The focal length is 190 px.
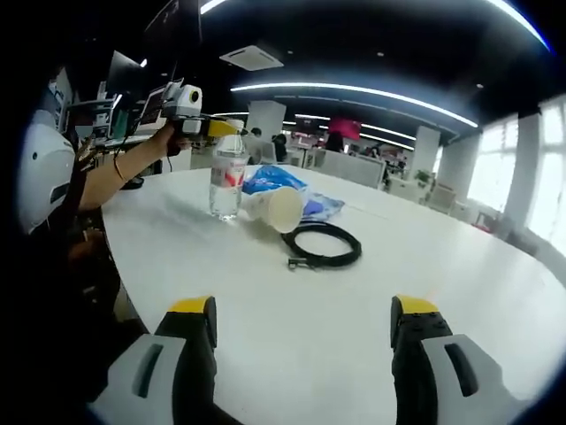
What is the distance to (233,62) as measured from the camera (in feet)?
9.656

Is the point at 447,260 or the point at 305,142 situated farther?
the point at 305,142

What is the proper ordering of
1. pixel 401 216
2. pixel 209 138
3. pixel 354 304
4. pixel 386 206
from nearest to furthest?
pixel 354 304, pixel 209 138, pixel 401 216, pixel 386 206

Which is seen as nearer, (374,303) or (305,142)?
(374,303)

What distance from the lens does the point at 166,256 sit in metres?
0.201

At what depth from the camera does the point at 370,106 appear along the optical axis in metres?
4.500

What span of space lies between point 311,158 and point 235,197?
8.659ft

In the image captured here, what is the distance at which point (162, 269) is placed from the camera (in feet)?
0.579

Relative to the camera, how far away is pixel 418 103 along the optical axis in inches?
118.35

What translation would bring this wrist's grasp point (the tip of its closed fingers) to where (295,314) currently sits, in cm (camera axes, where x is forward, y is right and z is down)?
(4.5, -1.7, 4.4)

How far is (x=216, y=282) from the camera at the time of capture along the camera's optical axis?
190mm

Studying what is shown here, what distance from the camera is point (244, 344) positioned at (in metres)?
0.127

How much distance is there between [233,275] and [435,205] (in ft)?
10.788

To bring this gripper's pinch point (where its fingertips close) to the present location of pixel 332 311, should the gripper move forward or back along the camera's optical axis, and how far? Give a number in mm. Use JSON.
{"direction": "forward", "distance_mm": 57}

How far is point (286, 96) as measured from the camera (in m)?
4.813

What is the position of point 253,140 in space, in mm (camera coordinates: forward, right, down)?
(3567, -979, -1564)

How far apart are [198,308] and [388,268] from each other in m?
0.288

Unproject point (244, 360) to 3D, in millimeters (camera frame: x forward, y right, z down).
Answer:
(112, -45, 115)

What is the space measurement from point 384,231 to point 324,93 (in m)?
5.200

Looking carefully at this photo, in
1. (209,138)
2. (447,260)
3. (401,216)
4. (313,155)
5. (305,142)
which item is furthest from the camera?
(305,142)

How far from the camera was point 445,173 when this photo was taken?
13.817 feet

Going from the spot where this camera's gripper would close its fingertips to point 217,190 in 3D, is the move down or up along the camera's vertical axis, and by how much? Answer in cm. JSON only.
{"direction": "up", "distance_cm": 10.2}

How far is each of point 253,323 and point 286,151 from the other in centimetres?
369.3

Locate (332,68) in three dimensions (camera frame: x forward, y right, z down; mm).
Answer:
(2934, 633, -3014)

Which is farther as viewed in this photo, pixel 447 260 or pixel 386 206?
pixel 386 206

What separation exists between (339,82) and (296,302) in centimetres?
463.8

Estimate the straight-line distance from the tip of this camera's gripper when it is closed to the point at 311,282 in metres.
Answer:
0.103
